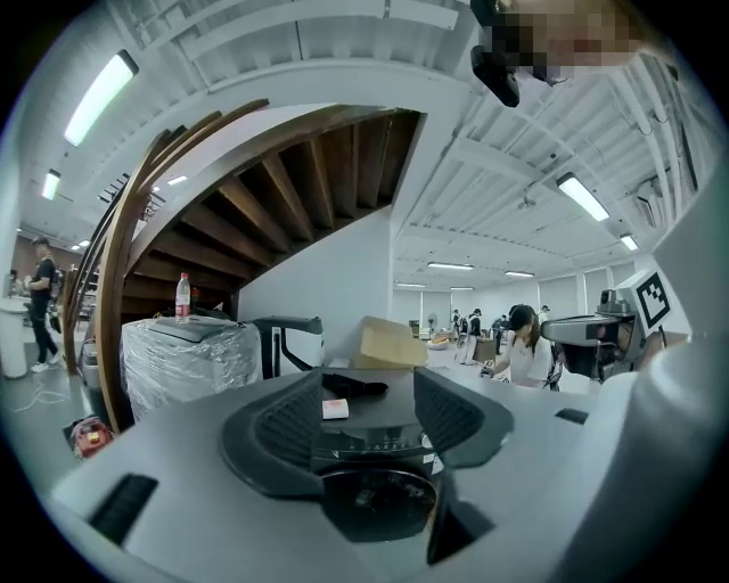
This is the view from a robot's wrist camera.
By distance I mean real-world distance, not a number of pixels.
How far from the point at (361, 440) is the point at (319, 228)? My estimate is 1.856 metres.
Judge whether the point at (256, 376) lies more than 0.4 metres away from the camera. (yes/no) yes
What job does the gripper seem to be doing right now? It's not clear that any task is under way, as the jaws are open and don't appear to be holding anything.
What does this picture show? It shows a wide fisheye view from behind open dark gripper jaws, looking into a busy white-ceilinged workspace with a wooden staircase and several people.
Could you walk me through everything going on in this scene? This is a fisheye view of a large, bright indoor space with a white ceiling and long light fixtures, seen past a pair of dark gripper jaws. A curved wooden staircase rises on the left, with a plastic-wrapped object holding a red-capped bottle in front of it. Several people are standing or working in the background, and a black-and-white square marker is visible on the right.
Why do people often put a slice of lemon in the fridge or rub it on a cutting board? Lemon helps get rid of unpleasant smells.
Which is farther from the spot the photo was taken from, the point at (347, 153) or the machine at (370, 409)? The point at (347, 153) is further.
